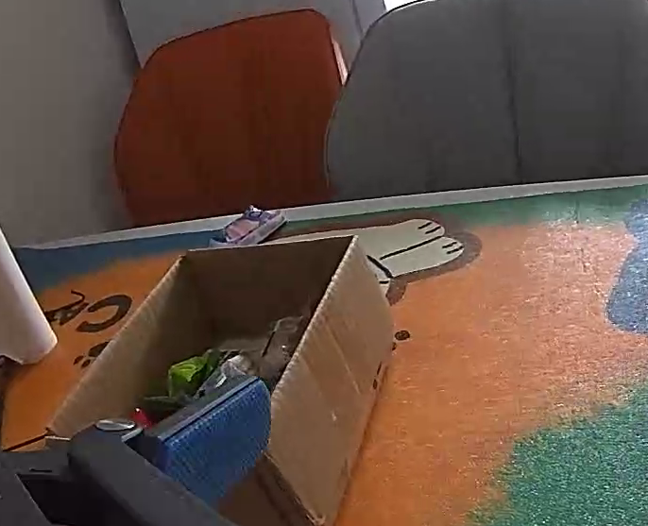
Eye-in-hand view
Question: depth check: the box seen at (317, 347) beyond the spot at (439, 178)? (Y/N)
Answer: N

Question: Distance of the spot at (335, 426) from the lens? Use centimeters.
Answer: 40.8 centimeters

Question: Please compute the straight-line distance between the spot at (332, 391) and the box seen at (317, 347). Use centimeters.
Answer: 2.9 centimeters

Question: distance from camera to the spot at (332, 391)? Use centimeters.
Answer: 41.3 centimeters

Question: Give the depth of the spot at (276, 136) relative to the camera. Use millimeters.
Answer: 1150 millimeters

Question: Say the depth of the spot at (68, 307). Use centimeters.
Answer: 77.0 centimeters

